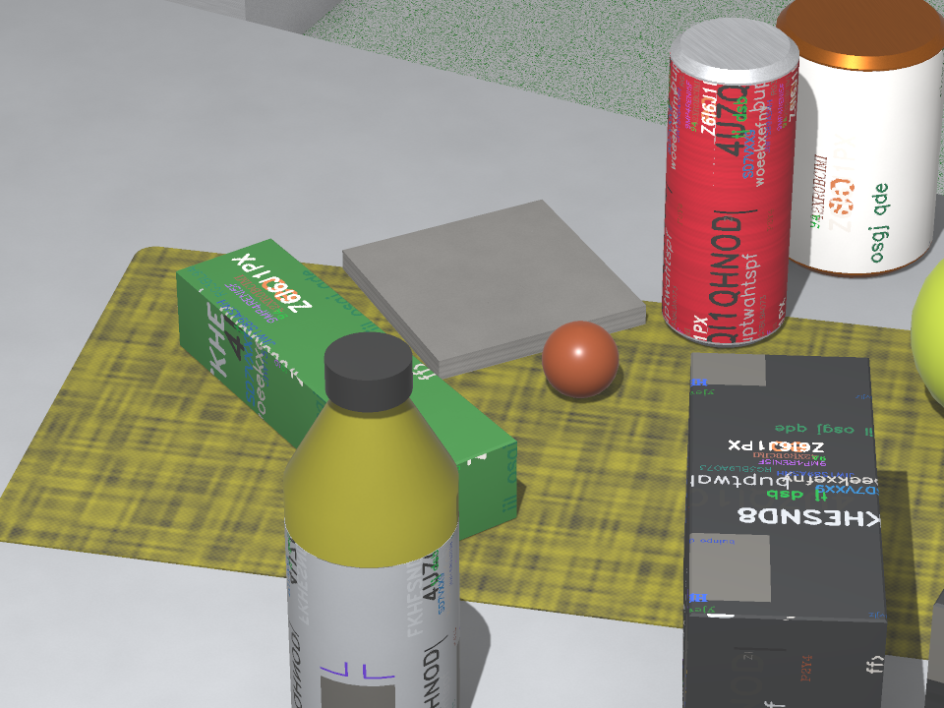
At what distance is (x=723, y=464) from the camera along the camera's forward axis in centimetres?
128.6

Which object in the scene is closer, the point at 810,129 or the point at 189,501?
the point at 189,501

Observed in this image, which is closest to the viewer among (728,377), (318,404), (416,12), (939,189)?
(728,377)

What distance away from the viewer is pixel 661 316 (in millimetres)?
1537

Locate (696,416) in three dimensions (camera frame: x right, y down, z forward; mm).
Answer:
(82, 23, 1311)

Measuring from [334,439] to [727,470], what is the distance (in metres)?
0.154

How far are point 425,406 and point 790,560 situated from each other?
0.223 m

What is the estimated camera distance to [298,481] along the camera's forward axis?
122.8cm

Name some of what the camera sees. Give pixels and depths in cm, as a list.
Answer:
- tile (490, 287): 153.9 cm

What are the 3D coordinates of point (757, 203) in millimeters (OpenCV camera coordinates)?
(118, -62, 1475)

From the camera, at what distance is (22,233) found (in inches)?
62.88

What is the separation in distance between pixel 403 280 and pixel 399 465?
335 mm

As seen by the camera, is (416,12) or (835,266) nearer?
(835,266)

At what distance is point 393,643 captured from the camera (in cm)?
124.3

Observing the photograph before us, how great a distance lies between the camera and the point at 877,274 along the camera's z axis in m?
1.562

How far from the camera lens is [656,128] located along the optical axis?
1675 mm

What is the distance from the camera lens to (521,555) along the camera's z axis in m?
1.394

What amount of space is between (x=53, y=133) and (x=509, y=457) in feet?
1.234
